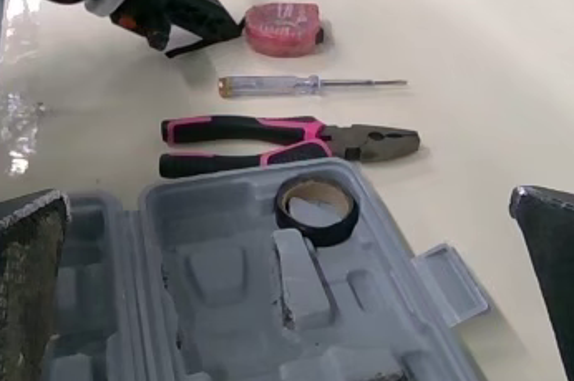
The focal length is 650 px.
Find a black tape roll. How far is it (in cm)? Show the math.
Pixel: (312, 188)
Endpoints: (278, 189), (353, 228)
Apparent span = √((353 − 278)² + (228 − 189)²) = 85 px
True span ≈ 4.4 cm
Distance from the camera = focal length × true span ÷ apparent span = 650 × 4.4 ÷ 85 = 33.6 cm
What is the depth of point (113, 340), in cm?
26.6
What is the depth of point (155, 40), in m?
0.47
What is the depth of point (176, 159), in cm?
36.2
